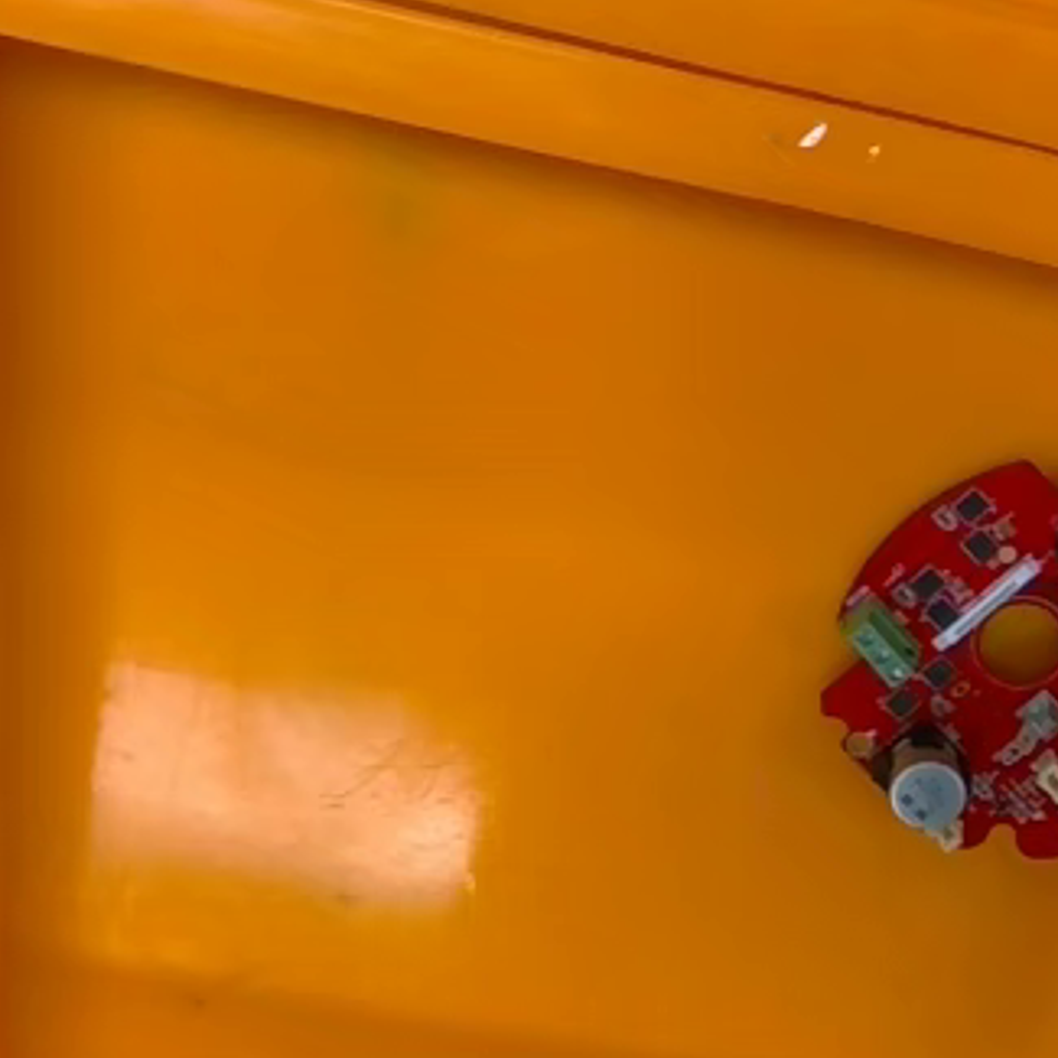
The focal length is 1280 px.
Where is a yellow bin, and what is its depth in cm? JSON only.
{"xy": [447, 226], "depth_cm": 24.8}
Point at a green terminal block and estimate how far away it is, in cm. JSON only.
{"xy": [870, 629], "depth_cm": 26.4}
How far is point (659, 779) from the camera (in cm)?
30.1
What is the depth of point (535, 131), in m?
0.180
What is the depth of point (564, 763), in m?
0.299
